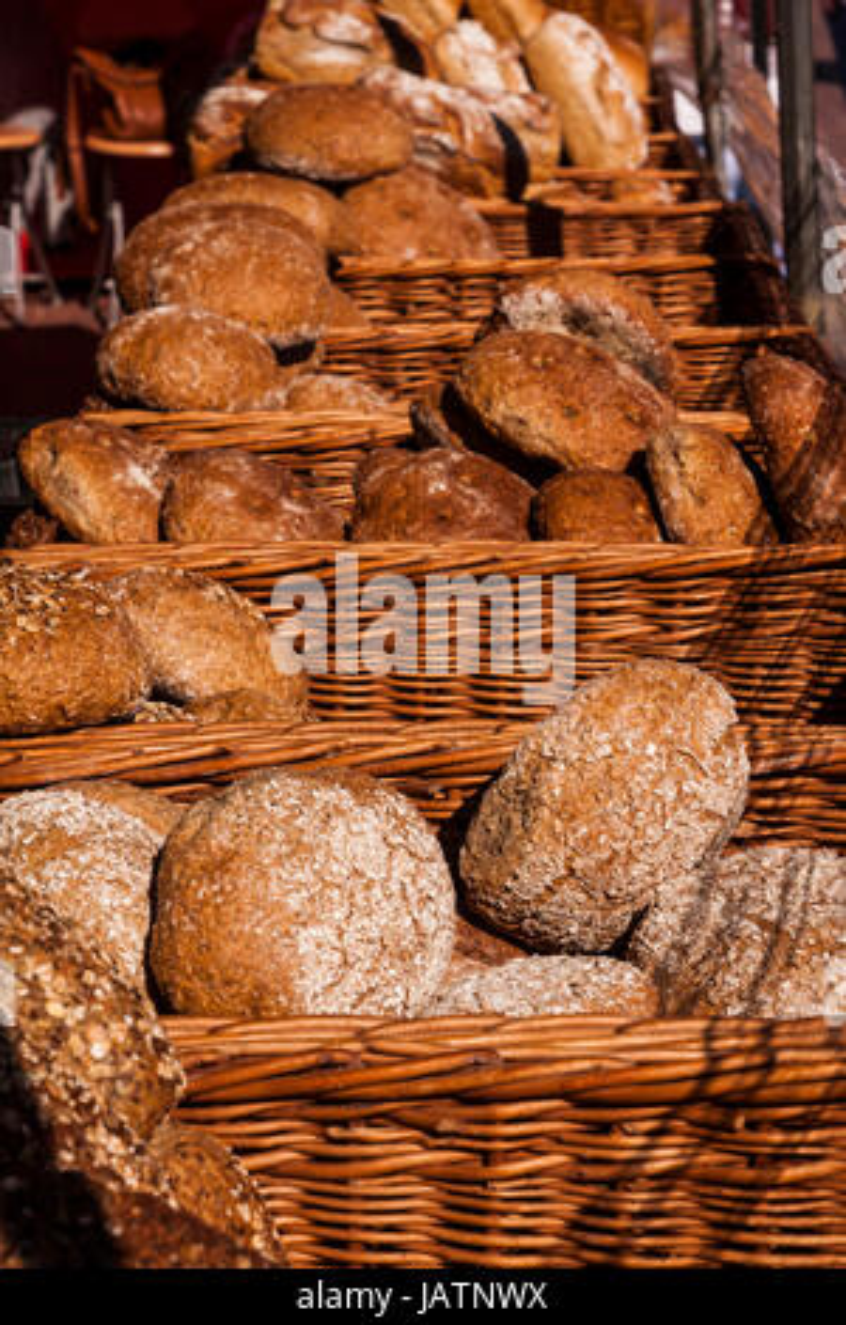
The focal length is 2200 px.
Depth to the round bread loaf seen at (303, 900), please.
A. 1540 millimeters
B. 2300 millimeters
A.
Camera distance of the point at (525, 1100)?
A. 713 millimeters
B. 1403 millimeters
B.
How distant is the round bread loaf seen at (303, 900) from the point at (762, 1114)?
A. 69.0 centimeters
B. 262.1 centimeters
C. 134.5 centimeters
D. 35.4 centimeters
D.
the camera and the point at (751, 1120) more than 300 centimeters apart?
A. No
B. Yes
A.
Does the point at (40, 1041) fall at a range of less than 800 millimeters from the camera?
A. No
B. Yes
A.
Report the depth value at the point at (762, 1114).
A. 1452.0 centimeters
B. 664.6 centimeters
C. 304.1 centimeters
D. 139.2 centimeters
D.
